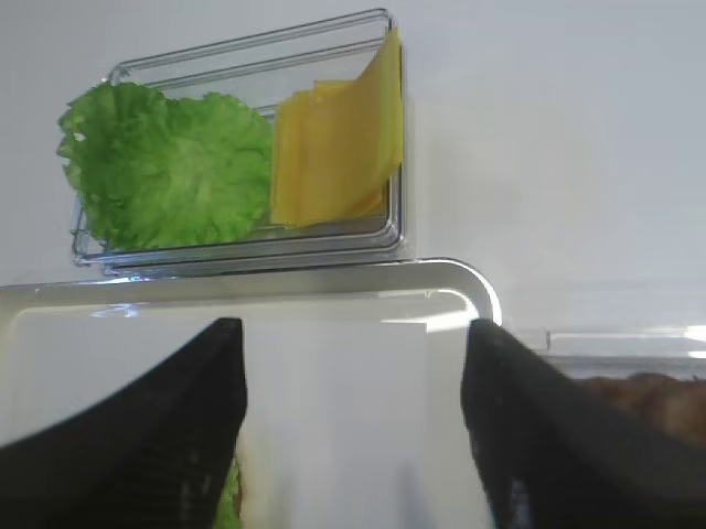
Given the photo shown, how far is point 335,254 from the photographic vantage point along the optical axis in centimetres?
30.2

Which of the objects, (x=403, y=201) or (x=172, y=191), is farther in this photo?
(x=172, y=191)

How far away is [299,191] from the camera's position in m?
0.317

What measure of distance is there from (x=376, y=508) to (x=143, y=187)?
0.769ft

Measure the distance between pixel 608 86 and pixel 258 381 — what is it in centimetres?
27.0

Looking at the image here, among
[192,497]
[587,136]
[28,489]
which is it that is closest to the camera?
[28,489]

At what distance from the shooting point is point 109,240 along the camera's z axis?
319mm

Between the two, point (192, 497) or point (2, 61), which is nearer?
point (192, 497)

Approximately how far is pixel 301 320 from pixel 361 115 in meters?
0.126

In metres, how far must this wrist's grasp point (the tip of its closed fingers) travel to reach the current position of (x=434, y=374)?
0.181

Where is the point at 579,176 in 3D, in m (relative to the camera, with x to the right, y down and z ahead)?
(0.126, -0.040, 0.305)

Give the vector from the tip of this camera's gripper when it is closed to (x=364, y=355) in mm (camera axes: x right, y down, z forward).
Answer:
(5, 36, 185)

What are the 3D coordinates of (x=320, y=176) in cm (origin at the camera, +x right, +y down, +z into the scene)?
(-2.1, -4.1, 31.1)

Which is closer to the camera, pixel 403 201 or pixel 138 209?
pixel 403 201

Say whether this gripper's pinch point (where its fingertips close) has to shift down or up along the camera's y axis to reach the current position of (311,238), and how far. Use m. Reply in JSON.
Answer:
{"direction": "up", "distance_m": 0.030}

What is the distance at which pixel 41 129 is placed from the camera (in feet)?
1.517

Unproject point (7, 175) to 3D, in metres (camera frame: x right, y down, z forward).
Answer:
(-0.293, -0.061, 0.456)

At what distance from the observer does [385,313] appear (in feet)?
1.023

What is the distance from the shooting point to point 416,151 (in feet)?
1.123

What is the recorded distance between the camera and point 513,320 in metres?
0.289

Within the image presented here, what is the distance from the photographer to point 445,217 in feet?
1.054

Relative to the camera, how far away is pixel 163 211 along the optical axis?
1.121ft

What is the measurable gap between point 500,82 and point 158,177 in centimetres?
22.7

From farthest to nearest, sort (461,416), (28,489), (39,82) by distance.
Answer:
(39,82) > (461,416) > (28,489)

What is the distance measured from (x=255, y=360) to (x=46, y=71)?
0.351 m

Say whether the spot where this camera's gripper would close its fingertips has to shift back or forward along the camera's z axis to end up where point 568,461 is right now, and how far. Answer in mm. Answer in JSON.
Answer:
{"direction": "back", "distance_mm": 54}

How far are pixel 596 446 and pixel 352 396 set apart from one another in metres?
0.244
